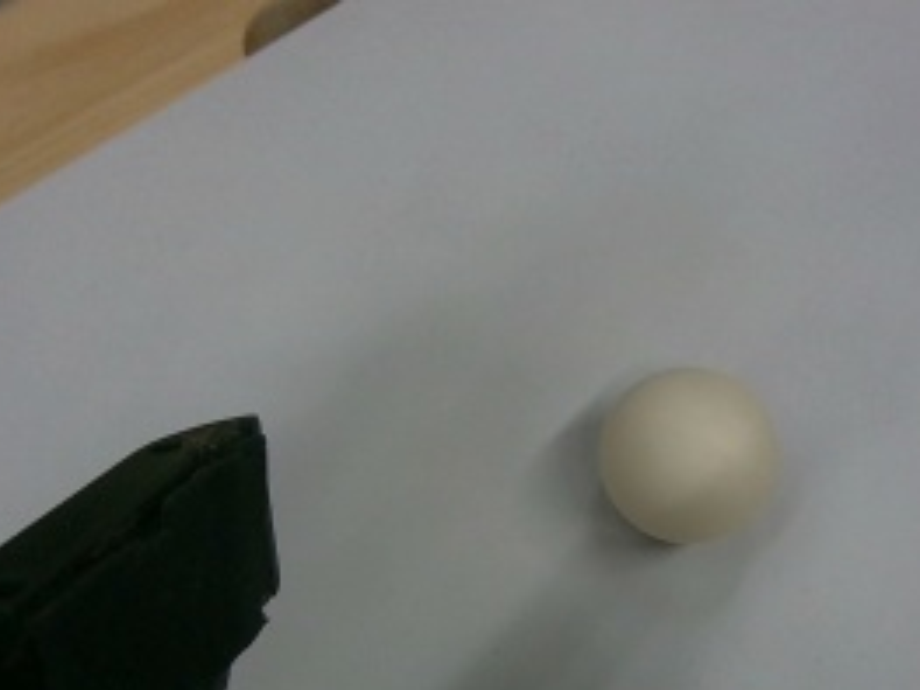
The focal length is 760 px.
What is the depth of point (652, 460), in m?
0.160
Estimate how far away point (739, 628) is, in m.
0.180
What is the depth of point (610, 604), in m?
0.180
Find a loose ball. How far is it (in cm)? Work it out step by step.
Location: (690, 453)
Edge pixels: (596, 457), (778, 457)
Size in the image = 778 - 596 = 182 px
Physical size ~ 4.0 cm
Distance from the camera = focal length * physical size / size in the image = 760 * 4.0 / 182 = 16.7 cm
